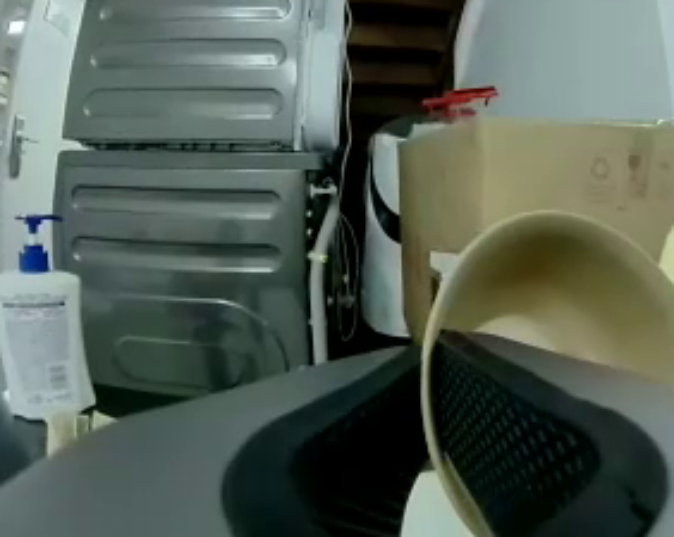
Is pixel 519,68 nearer to the point the photo was taken from than pixel 218,153? Answer yes or no.
no

Say the depth of pixel 656,41. A rough figure will do.
498 mm

Would you say pixel 168,335 sits under 2000 mm away from the camera? Answer yes or no.
yes

Need depth of pixel 419,65 from the camera. A rough figure will do.
1908 mm

Which is further off, pixel 431,51 or pixel 213,278?
pixel 431,51

How far are pixel 168,335 and pixel 431,51 from each other? A rough figure will do.
1894 mm

